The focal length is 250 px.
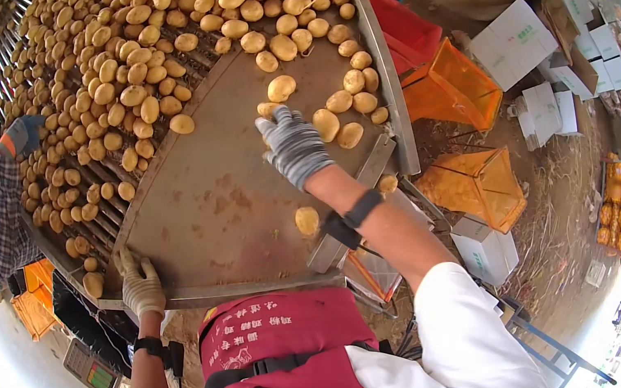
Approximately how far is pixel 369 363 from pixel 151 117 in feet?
1.602

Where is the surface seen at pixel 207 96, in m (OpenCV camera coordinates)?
(-0.193, -0.182, 0.417)

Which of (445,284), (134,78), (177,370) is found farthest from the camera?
(134,78)

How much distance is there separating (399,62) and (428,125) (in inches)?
25.07

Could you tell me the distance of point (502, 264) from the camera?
41.36 inches

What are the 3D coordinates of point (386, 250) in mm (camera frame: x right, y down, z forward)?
(103, 76, 324)

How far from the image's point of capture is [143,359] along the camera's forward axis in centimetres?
24.9

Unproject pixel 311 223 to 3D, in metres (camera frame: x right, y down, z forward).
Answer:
(0.001, 0.053, 0.455)

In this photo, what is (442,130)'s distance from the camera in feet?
3.976

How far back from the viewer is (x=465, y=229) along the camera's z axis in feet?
3.753

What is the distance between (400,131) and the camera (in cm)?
46.0

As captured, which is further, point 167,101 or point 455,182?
point 455,182

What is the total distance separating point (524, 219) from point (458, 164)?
0.985 m

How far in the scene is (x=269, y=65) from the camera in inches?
16.24

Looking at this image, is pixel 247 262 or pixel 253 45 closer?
pixel 253 45

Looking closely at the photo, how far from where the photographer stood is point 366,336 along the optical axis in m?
0.332

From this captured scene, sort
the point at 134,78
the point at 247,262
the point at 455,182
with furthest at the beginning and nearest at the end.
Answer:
the point at 455,182 > the point at 247,262 > the point at 134,78

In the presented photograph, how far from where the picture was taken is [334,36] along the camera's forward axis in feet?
1.388

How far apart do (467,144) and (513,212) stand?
653 millimetres

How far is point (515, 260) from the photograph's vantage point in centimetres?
104.3

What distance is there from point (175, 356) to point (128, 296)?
0.147 metres

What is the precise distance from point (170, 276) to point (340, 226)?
0.363 meters

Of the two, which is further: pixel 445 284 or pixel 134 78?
pixel 134 78
